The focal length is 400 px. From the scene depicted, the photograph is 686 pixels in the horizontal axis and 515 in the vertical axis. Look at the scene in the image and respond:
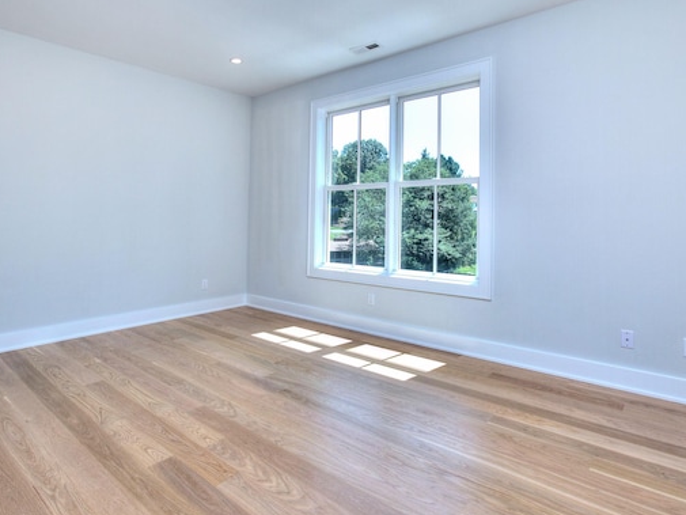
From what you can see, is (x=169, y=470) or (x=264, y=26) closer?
(x=169, y=470)

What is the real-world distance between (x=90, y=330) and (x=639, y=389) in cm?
455

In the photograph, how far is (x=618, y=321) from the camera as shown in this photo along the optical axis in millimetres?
2740

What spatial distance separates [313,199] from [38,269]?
8.83ft

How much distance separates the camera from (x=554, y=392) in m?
2.67

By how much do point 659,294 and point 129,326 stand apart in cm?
452

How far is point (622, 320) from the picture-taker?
2.73 metres

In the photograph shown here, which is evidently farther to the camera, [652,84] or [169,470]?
[652,84]

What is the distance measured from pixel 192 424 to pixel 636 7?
377 centimetres

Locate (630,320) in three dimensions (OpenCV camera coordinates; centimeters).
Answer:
(192, 41, 270)

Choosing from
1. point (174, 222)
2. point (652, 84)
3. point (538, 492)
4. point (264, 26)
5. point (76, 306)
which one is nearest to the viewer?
point (538, 492)

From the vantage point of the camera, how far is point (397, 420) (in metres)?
2.27

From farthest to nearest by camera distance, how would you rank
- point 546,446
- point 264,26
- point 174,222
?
1. point 174,222
2. point 264,26
3. point 546,446

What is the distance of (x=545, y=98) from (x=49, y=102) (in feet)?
13.7

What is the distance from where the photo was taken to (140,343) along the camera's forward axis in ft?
11.8

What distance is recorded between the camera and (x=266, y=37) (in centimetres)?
336

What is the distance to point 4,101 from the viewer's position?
3.25 meters

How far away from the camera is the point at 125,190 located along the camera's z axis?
4.04 meters

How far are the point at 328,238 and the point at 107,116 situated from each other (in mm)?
2561

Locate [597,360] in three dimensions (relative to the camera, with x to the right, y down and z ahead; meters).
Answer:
(1.77, 0.72, 2.83)

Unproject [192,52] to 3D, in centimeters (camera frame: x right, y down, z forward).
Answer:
(-143, -194, 368)

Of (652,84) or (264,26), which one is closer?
(652,84)

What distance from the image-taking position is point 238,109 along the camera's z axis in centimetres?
500
